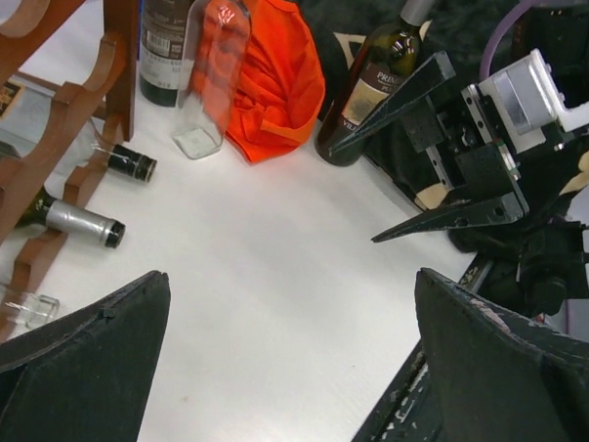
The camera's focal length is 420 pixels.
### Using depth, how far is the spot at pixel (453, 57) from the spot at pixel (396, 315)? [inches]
~13.3 inches

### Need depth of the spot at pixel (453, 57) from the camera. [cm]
~54.2 centimeters

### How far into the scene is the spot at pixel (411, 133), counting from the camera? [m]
~0.395 meters

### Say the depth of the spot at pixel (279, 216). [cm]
~54.4 centimeters

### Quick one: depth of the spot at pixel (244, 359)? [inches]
~16.7 inches

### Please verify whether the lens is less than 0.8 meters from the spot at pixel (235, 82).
Yes

